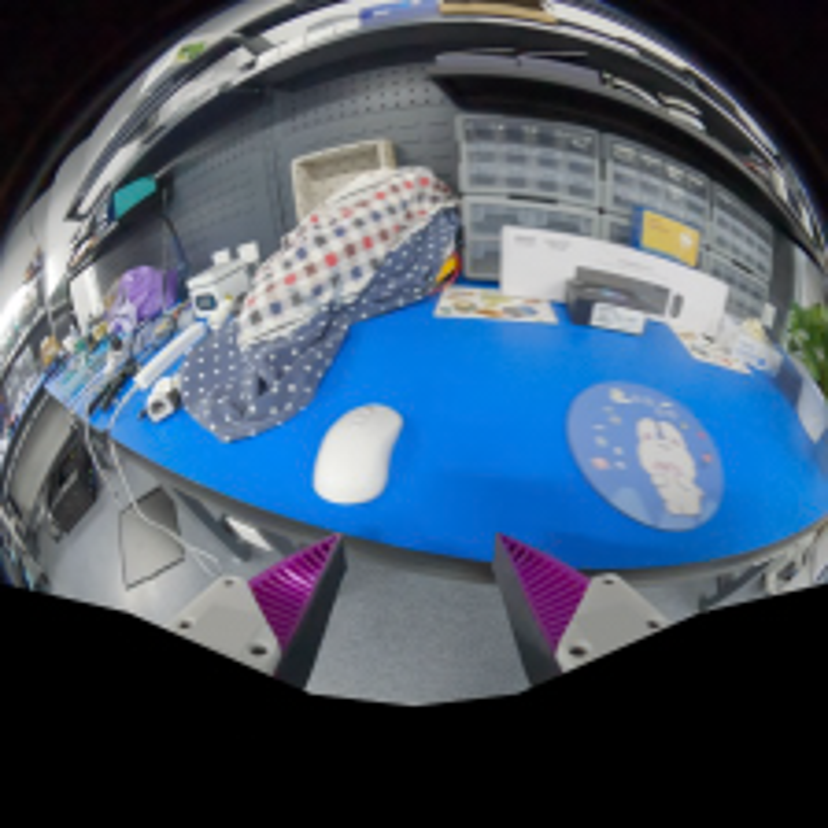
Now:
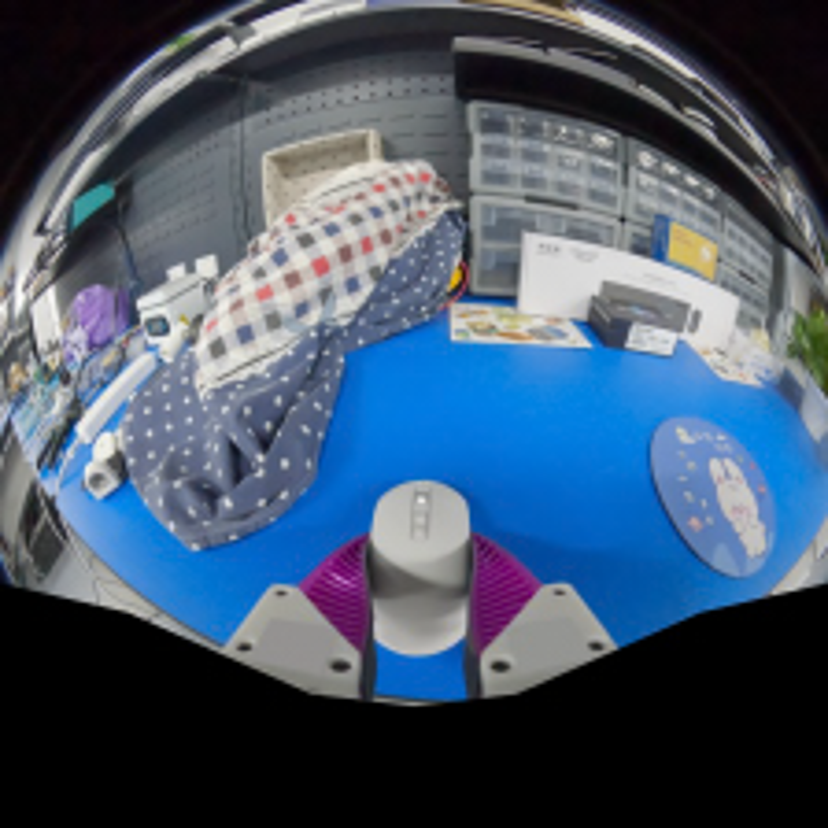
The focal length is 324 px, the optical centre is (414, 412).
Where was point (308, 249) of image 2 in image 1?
[322, 247]
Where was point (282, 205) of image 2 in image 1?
[312, 203]
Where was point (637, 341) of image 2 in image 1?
[602, 319]
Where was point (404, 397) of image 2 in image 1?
[385, 354]
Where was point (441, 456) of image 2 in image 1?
[397, 391]
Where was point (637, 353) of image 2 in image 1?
[604, 330]
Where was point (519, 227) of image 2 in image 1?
[502, 221]
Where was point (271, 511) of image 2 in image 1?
[279, 417]
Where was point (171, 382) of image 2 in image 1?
[220, 341]
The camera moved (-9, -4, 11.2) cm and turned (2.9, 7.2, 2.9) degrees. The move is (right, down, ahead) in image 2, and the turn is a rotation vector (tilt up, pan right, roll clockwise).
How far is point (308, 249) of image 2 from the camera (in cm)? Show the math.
Same point in image 1: (322, 247)
Lens distortion: too large to triangulate
Depth by eye ≈ 32.1 cm
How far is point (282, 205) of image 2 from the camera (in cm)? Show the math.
Same point in image 1: (312, 203)
Lens distortion: too large to triangulate
Depth by eye ≈ 57.4 cm
